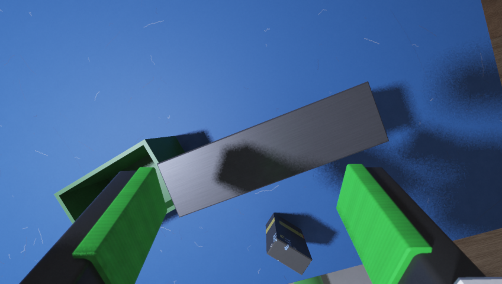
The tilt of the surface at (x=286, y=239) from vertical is 0°.
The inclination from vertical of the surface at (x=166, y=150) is 0°.
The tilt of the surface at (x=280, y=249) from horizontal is 0°.
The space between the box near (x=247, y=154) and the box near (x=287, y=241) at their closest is 5.8 cm.
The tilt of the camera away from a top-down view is 5°.
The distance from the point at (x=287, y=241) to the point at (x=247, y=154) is 10.4 cm.
